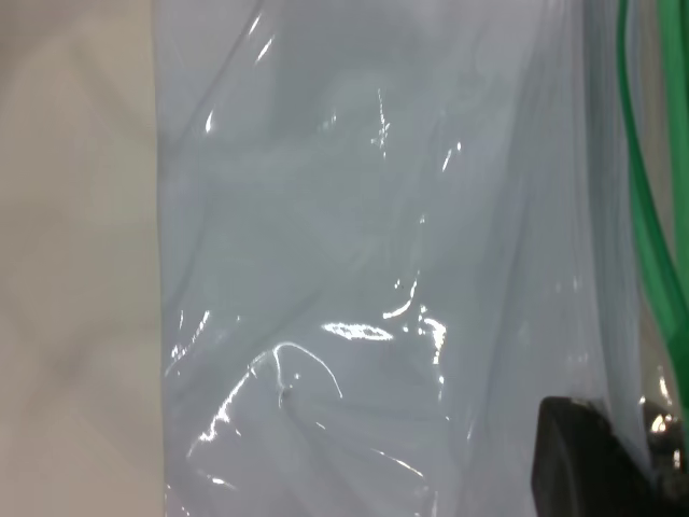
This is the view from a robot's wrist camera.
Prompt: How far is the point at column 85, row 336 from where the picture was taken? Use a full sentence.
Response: The distance between the lens and the point at column 85, row 336 is 0.304 m.

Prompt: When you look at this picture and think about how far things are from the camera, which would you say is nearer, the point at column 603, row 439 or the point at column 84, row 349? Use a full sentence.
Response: The point at column 603, row 439 and the point at column 84, row 349 differ in depth, and the closer of them is the point at column 603, row 439.

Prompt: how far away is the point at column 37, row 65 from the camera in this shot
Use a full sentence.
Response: In camera coordinates, the point at column 37, row 65 has a depth of 0.362 m.

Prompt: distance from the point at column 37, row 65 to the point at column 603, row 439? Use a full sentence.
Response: distance from the point at column 37, row 65 to the point at column 603, row 439 is roughly 0.357 m

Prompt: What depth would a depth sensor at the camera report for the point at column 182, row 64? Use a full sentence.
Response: The z-distance from the camera to the point at column 182, row 64 is 0.307 m.

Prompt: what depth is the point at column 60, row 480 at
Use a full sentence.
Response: In this image, the depth of the point at column 60, row 480 is roughly 0.292 m.

